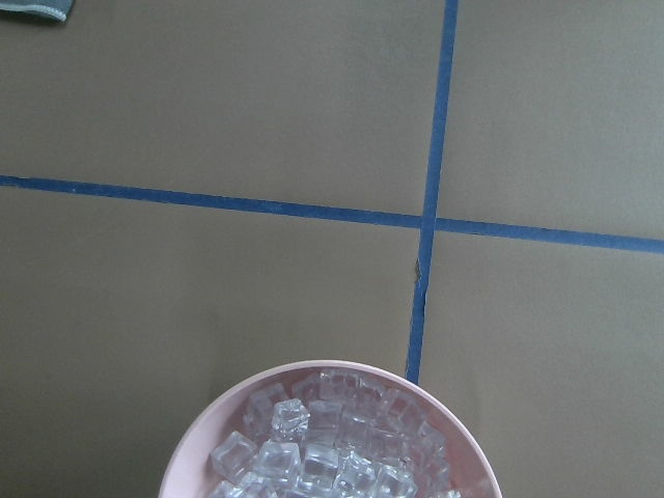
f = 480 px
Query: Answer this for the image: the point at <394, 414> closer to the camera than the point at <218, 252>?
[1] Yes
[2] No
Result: 1
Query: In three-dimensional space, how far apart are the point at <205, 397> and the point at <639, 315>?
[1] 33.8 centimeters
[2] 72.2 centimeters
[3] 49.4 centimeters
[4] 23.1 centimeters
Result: 1
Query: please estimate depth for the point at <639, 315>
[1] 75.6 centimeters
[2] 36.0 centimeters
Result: 2
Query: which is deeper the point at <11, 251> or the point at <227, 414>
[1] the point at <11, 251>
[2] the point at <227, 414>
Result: 1
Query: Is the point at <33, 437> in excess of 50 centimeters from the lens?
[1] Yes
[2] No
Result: 2
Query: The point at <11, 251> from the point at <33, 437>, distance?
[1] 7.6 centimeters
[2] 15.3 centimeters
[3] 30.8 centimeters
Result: 2
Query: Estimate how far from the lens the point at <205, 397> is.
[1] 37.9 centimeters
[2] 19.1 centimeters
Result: 1
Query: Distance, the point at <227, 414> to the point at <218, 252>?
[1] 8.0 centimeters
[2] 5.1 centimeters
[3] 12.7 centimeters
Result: 3
